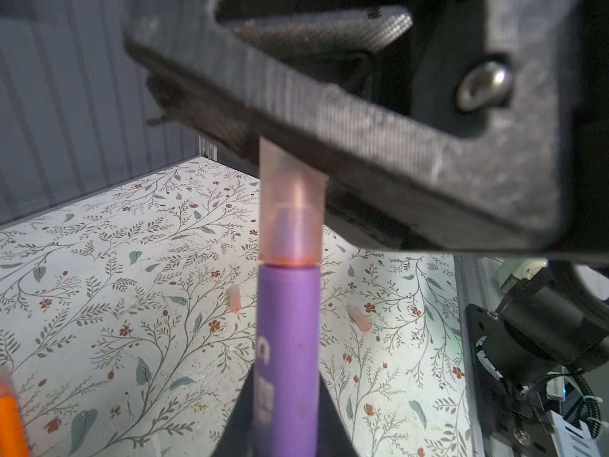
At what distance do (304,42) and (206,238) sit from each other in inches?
17.52

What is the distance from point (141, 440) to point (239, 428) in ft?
0.82

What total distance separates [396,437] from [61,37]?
0.72 m

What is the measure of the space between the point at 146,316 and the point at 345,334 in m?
0.27

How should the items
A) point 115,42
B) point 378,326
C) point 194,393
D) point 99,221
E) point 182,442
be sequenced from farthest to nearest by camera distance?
point 115,42 → point 99,221 → point 378,326 → point 194,393 → point 182,442

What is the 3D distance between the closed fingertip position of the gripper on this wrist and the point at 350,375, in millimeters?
264

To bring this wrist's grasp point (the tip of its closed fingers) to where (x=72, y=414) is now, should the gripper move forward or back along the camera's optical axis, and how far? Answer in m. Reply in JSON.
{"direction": "forward", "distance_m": 0.132}

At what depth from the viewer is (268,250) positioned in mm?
55

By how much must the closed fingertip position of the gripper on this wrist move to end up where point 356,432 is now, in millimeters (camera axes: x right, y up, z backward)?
(62, -148, -180)

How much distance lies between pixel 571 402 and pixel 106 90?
0.89 meters

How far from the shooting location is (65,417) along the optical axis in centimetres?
22.3

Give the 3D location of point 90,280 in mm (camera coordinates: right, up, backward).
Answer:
(-306, -69, -339)

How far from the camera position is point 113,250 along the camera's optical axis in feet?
1.28

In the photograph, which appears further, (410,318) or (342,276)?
(342,276)

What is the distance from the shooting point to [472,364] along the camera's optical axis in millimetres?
373

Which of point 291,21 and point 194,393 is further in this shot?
point 194,393

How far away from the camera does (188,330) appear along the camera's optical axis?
0.32 meters

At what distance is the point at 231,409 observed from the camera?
6.8cm

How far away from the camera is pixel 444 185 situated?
0.05m

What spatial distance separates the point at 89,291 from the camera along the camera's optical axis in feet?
1.07

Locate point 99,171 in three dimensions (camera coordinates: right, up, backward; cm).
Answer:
(-45.4, 11.7, -52.7)

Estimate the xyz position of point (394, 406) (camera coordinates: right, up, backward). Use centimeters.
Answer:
(10.1, -19.0, -30.4)

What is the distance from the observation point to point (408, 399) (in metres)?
0.31

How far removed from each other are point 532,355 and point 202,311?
1.331 ft

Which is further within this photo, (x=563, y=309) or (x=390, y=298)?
(x=390, y=298)

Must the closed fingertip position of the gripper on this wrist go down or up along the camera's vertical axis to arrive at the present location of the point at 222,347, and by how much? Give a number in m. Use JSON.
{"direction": "down", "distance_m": 0.087}

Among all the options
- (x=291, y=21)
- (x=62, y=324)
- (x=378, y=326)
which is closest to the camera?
(x=291, y=21)
